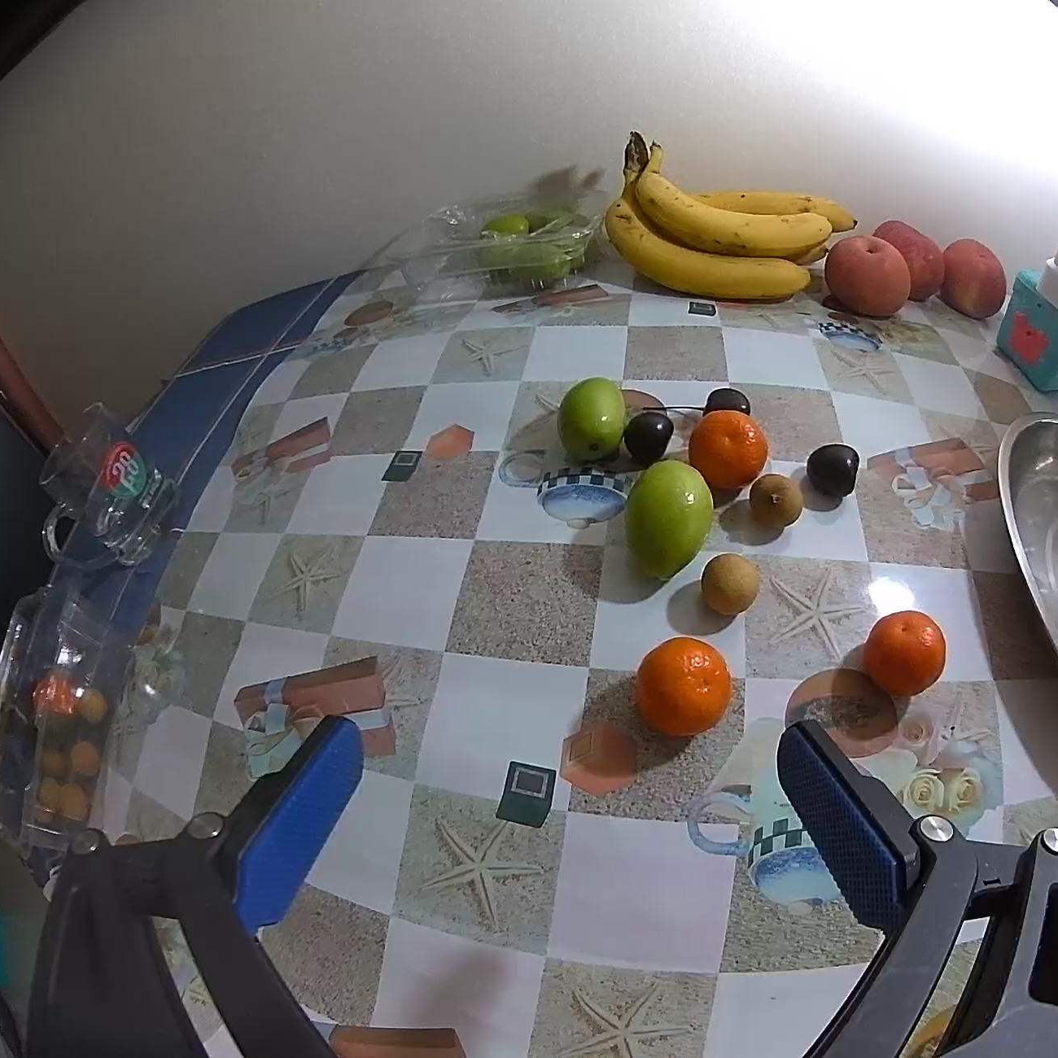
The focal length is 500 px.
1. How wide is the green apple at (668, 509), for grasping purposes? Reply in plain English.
The green apple at (668, 509): about 0.037 metres.
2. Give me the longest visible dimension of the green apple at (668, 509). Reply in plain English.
It comes to about 0.054 metres.
